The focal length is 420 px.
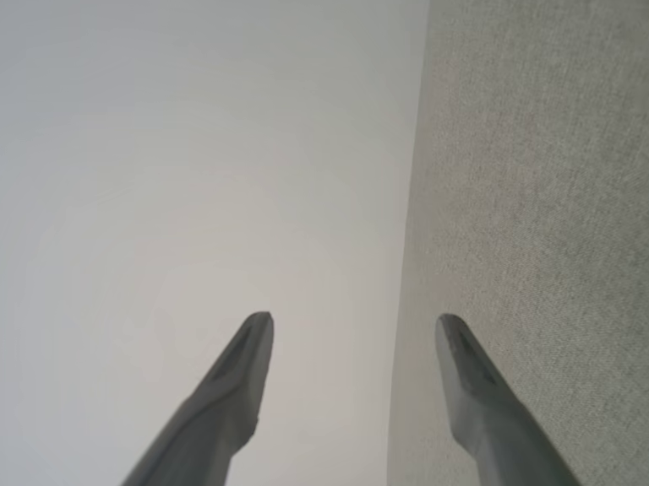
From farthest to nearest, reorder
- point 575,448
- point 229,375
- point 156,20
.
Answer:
point 156,20, point 575,448, point 229,375

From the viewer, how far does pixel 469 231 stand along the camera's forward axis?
257 mm

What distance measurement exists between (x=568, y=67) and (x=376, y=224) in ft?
1.43

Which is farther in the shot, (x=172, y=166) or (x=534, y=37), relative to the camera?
(x=172, y=166)

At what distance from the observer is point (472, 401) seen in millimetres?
80

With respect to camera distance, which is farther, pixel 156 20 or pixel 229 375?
pixel 156 20

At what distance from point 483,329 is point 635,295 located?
4.65 inches

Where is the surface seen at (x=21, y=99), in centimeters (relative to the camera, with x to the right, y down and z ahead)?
(-35.4, -16.8, 50.0)

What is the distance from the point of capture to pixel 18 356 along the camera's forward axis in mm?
630

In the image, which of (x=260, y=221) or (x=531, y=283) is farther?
(x=260, y=221)

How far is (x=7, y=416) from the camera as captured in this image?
0.66 meters

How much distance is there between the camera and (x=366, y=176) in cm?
55.6

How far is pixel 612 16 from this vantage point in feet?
0.42

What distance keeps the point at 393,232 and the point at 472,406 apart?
51.7cm

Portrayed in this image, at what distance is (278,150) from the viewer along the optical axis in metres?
0.54

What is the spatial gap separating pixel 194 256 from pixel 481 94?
46.2 centimetres

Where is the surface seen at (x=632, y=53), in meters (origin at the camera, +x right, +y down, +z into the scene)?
(0.094, -0.058, 0.120)

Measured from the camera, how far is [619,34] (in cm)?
12.4

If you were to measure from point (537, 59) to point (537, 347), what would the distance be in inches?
5.00

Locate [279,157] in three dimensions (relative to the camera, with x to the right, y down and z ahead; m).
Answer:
(-0.058, -0.111, 0.545)

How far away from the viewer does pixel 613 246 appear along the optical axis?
136 millimetres

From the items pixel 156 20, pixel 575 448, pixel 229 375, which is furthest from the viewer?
pixel 156 20

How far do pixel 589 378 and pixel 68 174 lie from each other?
0.59 metres
